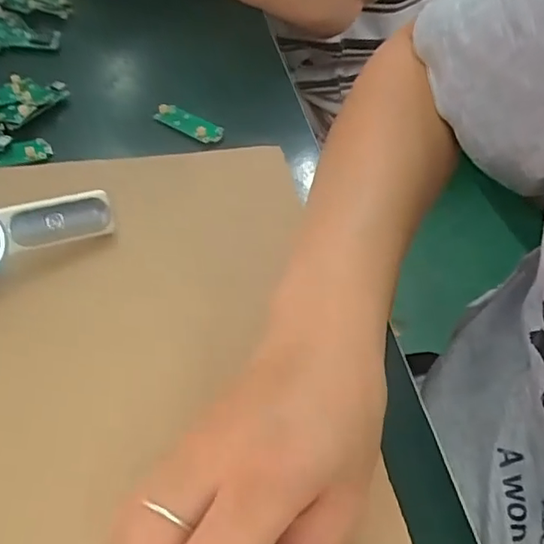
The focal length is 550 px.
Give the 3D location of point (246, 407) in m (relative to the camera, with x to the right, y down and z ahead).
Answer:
(-0.009, 0.046, 0.187)

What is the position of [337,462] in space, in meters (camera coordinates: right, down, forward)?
(0.021, 0.060, 0.175)

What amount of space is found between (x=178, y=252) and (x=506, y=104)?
0.616 ft

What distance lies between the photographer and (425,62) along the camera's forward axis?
12.03 inches

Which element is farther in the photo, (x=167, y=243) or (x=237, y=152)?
(x=237, y=152)

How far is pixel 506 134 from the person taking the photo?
28.3 cm

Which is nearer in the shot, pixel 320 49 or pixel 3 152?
pixel 3 152

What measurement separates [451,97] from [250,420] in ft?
0.674

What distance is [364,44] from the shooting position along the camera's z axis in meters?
0.616

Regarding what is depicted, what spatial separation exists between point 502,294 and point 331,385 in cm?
20.7

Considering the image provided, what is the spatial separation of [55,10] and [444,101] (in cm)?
34.5

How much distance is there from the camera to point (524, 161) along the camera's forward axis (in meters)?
0.288

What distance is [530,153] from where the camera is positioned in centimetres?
28.3

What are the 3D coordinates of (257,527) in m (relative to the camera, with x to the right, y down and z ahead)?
(-0.004, 0.071, 0.153)

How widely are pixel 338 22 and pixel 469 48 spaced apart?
0.811 ft

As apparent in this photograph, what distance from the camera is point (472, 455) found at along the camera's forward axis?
302 mm

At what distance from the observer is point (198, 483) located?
0.538 ft

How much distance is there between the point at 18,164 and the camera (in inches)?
13.60

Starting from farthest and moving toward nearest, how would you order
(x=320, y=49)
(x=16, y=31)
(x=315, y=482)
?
(x=320, y=49) > (x=16, y=31) > (x=315, y=482)

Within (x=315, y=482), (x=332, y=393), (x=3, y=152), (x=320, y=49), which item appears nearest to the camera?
(x=315, y=482)

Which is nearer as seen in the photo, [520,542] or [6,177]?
[520,542]

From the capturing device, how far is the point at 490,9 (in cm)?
26.8

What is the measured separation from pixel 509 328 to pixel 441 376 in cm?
5.1
